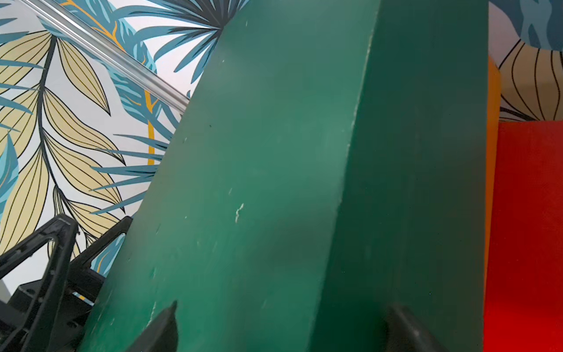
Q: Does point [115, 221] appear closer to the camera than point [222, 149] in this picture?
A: No
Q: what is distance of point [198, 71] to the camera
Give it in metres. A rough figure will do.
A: 0.66
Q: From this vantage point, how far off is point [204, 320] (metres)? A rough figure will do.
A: 0.12
